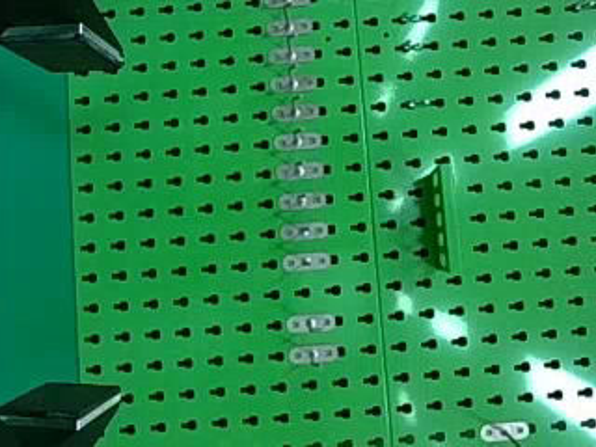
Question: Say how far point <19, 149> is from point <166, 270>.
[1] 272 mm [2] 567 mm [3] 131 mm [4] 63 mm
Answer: 1

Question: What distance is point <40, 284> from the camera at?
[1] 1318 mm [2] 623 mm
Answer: 2

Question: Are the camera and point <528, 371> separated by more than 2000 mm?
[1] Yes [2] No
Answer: 2

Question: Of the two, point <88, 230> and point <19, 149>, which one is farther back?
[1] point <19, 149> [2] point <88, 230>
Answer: 2

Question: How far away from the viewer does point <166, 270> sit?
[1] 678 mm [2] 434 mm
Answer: 1

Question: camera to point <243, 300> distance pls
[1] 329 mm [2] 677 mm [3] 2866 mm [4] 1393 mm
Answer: 2

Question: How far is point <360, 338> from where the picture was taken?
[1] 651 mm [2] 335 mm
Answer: 1

